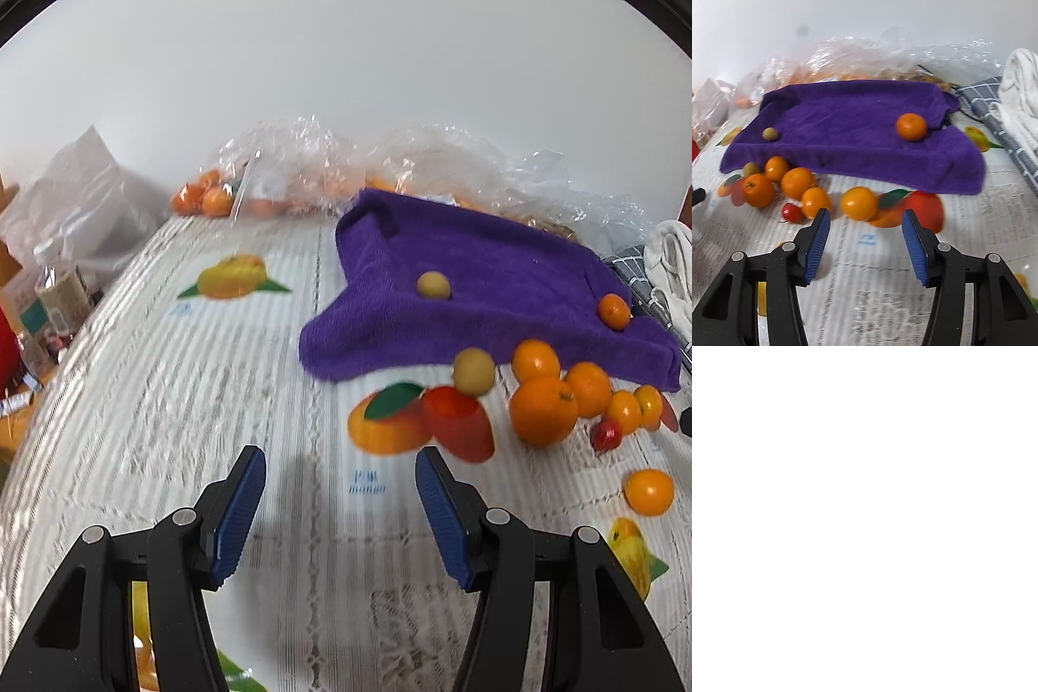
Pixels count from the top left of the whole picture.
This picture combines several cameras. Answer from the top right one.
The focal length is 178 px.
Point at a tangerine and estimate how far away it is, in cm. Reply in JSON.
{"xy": [911, 126], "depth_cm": 22.1}
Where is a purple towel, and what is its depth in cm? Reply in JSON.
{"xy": [856, 127], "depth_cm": 27.1}
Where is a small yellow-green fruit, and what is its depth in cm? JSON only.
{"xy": [770, 134], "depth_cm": 26.1}
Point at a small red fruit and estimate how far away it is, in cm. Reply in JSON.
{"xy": [791, 212], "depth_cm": 16.4}
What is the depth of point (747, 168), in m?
0.210
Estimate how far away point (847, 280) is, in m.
0.133
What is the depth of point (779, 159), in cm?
20.7
